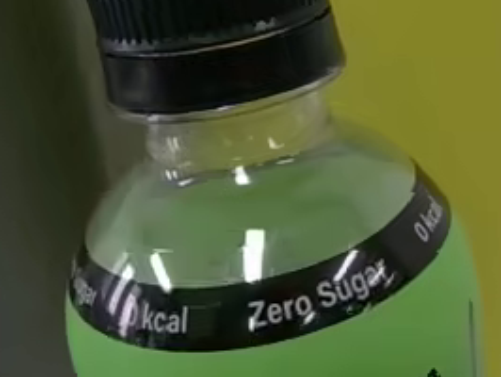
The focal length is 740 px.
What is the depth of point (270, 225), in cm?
8.9
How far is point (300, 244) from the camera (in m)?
0.088
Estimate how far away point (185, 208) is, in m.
0.091
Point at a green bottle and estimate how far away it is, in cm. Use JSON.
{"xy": [281, 357], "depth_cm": 8.5}
